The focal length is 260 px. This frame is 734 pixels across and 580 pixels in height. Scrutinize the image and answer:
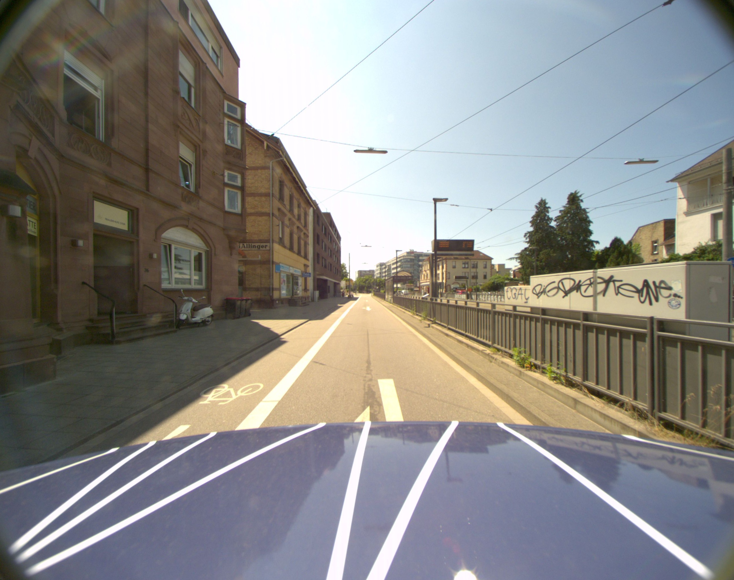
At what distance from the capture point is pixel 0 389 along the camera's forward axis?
11.6 ft

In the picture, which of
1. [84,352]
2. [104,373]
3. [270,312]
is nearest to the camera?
[104,373]

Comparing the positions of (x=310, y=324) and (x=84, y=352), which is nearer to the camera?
(x=84, y=352)

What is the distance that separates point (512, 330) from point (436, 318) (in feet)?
15.7

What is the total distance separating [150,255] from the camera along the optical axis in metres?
8.59

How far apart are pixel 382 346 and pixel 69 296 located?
7897 millimetres

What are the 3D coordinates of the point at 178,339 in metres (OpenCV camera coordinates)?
(-5.87, 1.45, 7.98)

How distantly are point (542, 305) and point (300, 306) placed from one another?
71.9 ft

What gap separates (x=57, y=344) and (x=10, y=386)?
2.54 meters

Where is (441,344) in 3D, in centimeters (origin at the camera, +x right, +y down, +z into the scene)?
(200, 142, 703)

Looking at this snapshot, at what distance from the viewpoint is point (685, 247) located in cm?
1991

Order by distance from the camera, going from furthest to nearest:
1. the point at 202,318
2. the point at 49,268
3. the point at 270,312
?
the point at 270,312
the point at 202,318
the point at 49,268

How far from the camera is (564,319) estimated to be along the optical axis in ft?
10.7

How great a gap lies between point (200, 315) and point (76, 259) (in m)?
3.90

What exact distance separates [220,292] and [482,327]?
1206cm

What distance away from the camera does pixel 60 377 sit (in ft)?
15.1

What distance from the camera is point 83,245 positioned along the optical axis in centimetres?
652

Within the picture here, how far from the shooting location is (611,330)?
103 inches

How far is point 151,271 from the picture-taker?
340 inches

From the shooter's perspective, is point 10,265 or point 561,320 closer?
point 561,320

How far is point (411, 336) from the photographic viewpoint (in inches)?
349

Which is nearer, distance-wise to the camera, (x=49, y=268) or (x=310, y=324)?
(x=49, y=268)

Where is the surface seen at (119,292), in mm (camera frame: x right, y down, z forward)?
(-7798, 2, 8057)
